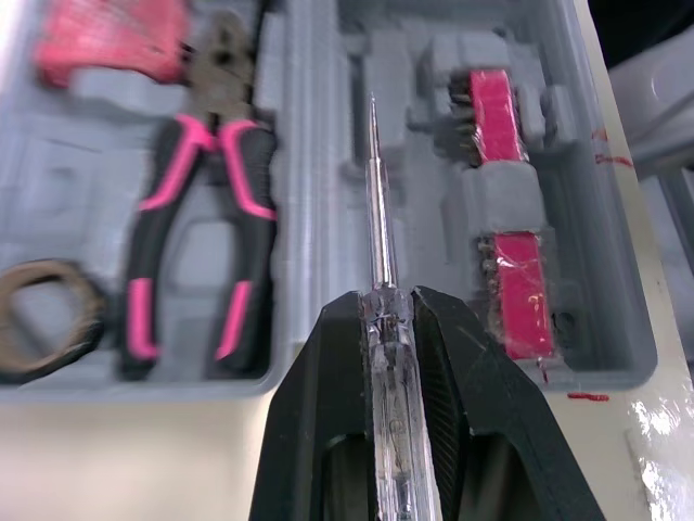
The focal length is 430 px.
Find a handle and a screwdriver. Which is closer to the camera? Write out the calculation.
Handle: at (181, 141), depth: about 16.2 cm
Screwdriver: at (406, 483), depth: about 6.9 cm
Comparison: 6.9 < 16.2
Closer to the camera: screwdriver
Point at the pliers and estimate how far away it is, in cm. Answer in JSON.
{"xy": [218, 130], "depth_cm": 17.0}
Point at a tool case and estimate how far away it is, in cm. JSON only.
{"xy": [76, 141], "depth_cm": 17.4}
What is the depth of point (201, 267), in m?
0.160
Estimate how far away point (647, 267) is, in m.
0.174
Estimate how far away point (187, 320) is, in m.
0.154
